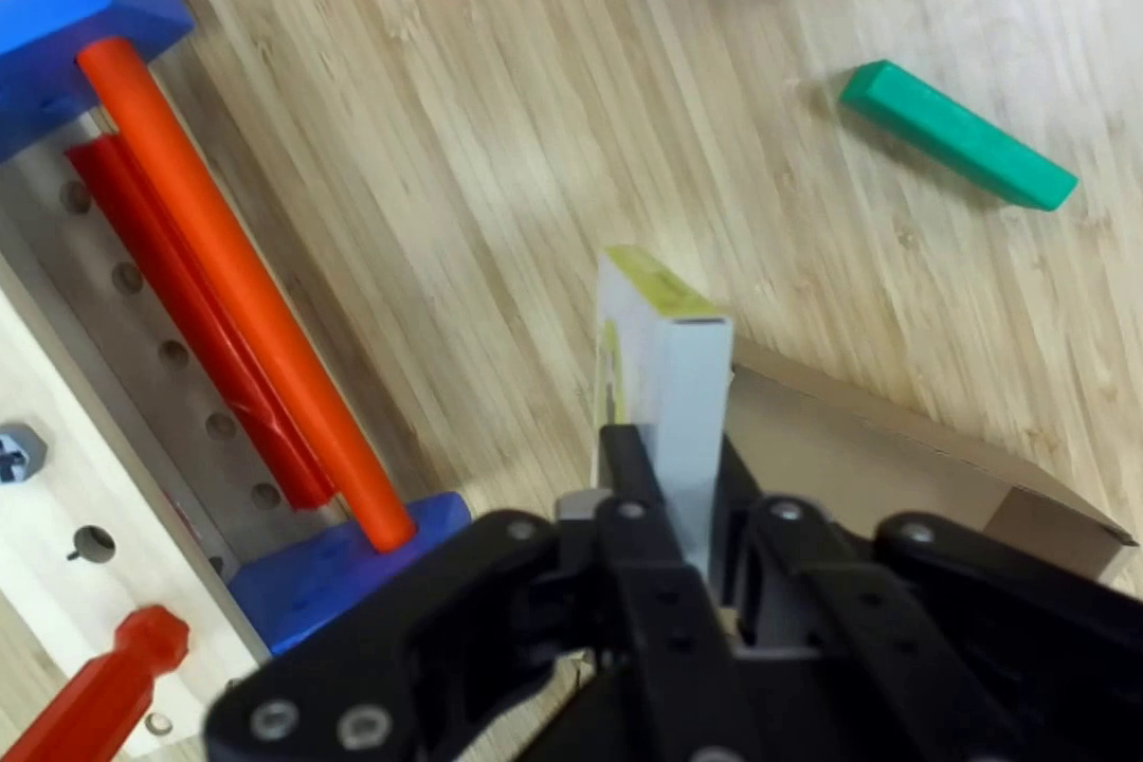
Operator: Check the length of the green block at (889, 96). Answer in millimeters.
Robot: About 94 millimeters, I think.
